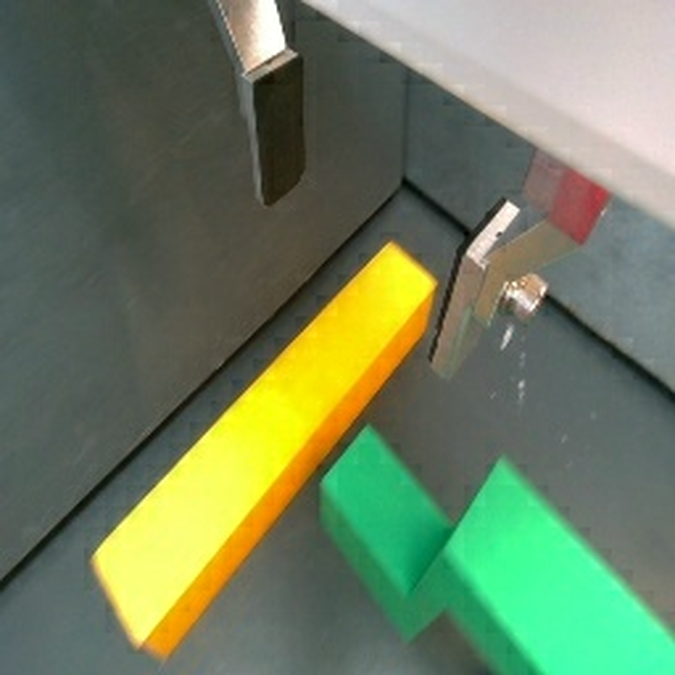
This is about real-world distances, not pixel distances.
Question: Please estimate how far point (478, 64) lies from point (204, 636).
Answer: I'd say 20.5 centimeters.

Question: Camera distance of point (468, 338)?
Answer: 12.6 centimeters from the camera.

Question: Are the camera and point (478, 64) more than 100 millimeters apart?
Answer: No

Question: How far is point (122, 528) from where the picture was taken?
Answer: Its depth is about 17.7 centimeters.

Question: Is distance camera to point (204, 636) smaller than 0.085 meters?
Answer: No

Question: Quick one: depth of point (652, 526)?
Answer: Depth: 22.2 centimeters.

